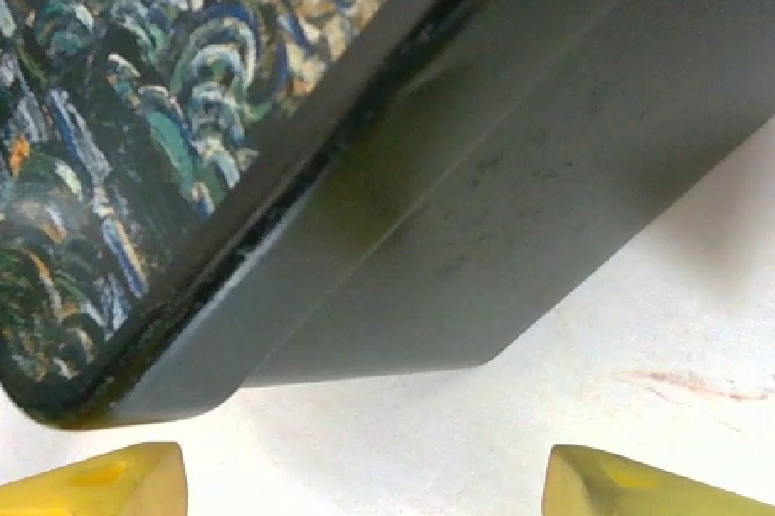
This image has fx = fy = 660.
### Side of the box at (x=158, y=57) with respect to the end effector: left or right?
Going by the photo, left.

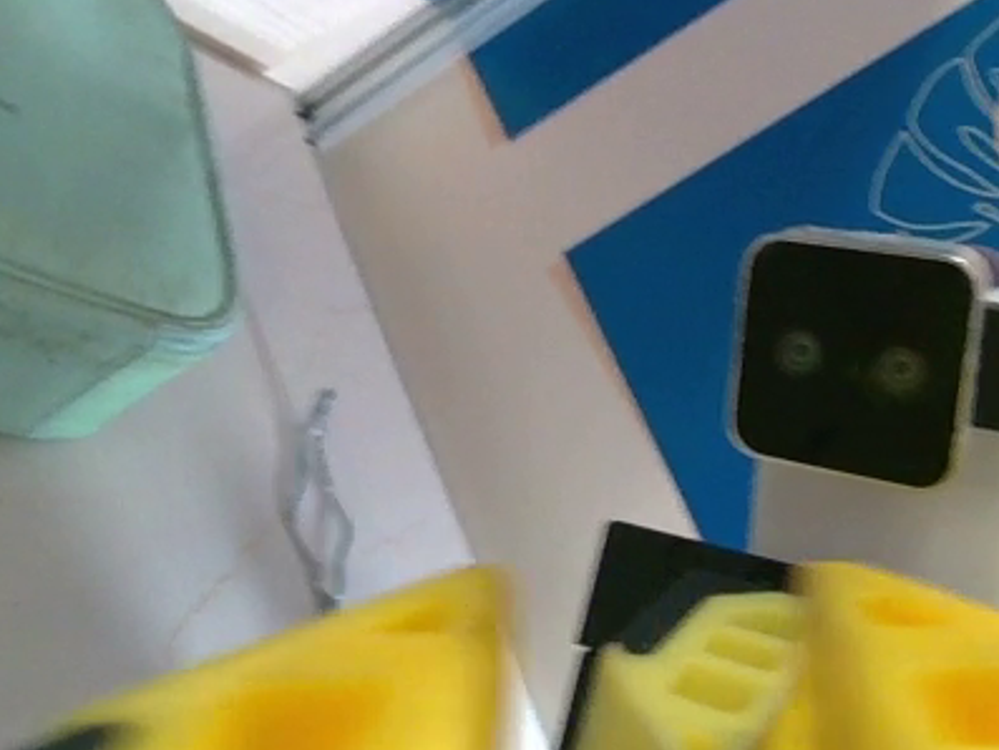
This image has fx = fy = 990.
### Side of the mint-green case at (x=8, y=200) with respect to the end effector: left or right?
Going by the photo, left.

